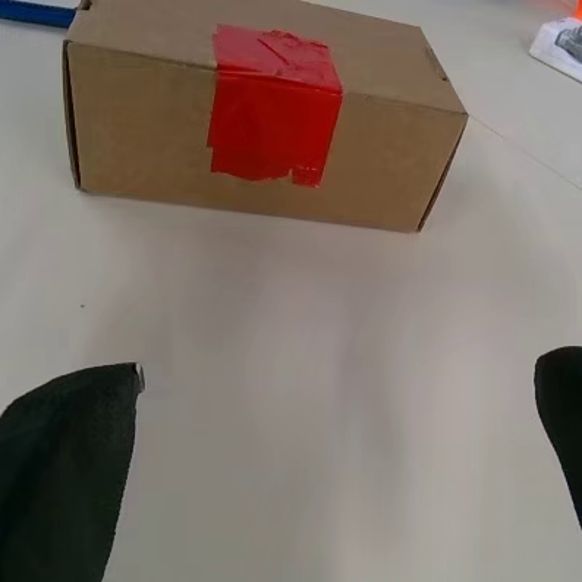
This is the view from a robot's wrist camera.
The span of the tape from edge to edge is five centimetres.
